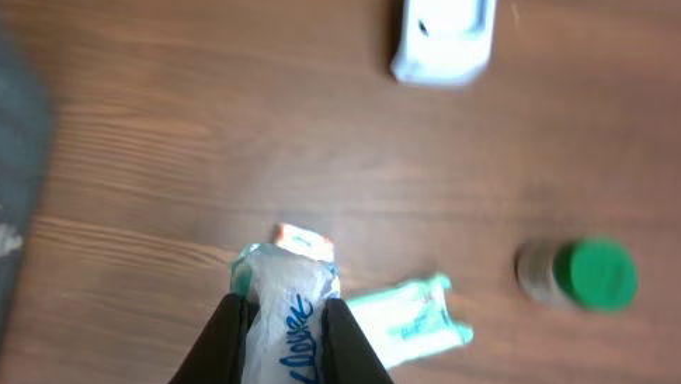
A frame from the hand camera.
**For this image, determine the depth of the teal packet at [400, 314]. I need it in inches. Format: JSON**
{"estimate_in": 17.6}

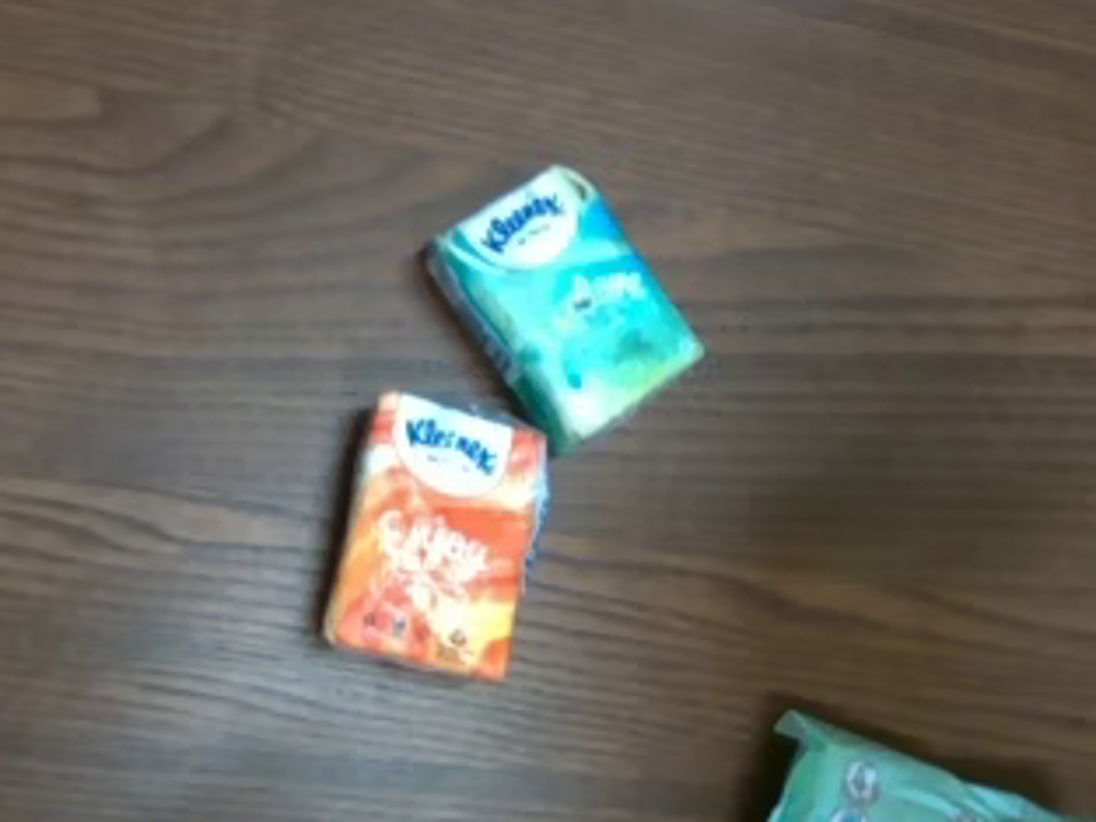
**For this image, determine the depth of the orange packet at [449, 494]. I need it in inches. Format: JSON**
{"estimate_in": 12.6}

